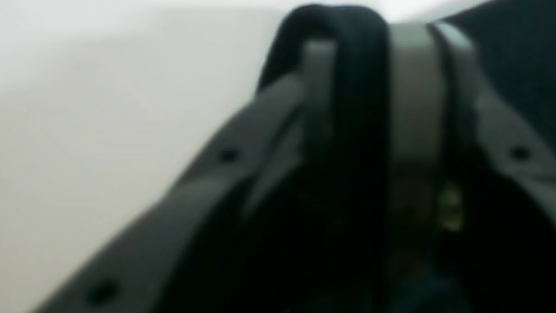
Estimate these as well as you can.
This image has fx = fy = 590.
From the camera's point of view, is point (77, 22) more than 3 in away?

Yes

How far away does point (185, 53) sit from the point where this was shot?

5.6 in

Would you say point (26, 233) lies more than 4 in from where the camera is?

Yes

Which is at less depth: point (139, 261) or point (7, 113)?

Point (139, 261)

Where along the depth axis is point (55, 249), counting from the camera?

6.2 in

Estimate depth: point (132, 283).

2.7 in

Taking depth into account, what's the distance between point (132, 283) and point (26, 233)?

3.9 in

